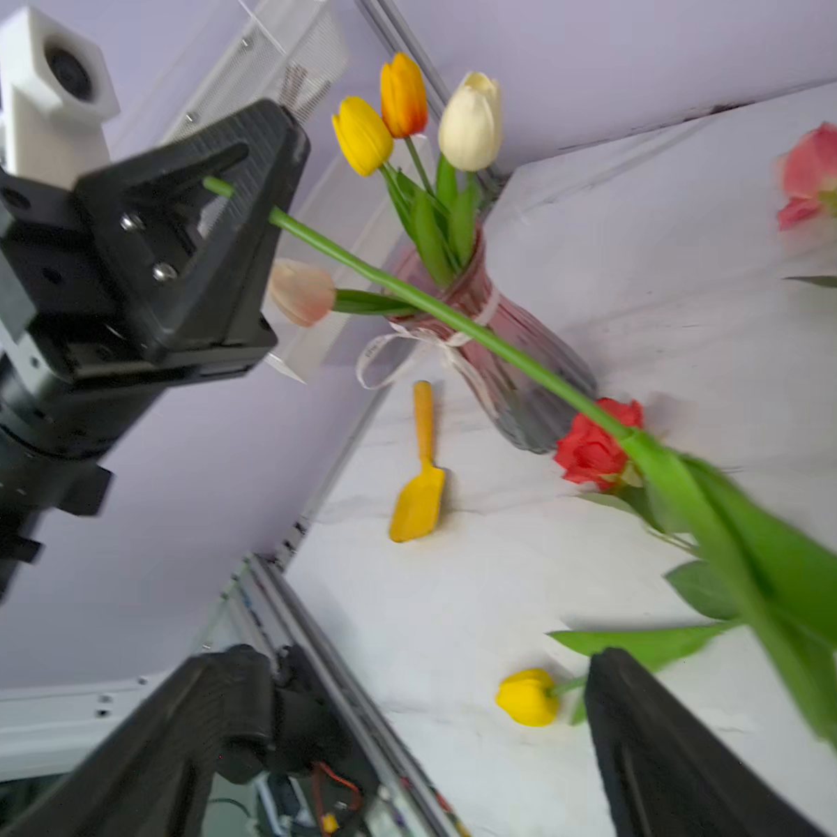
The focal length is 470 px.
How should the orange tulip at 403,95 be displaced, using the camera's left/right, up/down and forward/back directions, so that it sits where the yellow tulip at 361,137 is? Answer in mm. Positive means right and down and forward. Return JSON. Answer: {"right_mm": -28, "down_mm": 24, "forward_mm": 4}
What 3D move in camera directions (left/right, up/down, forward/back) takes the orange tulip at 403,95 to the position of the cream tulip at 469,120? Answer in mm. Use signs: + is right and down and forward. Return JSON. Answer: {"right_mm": 35, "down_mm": 49, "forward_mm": -59}
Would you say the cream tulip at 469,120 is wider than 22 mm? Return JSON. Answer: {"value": true}
